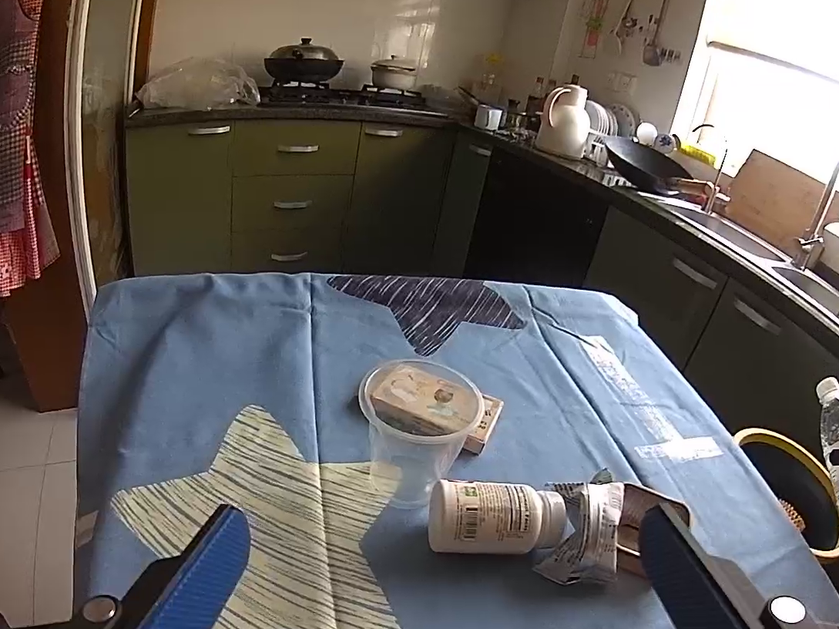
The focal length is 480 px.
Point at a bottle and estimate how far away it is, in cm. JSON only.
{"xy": [479, 518], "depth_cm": 27.6}
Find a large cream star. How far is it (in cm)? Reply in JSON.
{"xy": [308, 584], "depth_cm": 25.9}
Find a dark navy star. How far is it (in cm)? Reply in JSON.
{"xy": [428, 305], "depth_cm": 53.1}
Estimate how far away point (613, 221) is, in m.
1.13
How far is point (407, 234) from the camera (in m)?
1.95
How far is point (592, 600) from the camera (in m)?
0.28
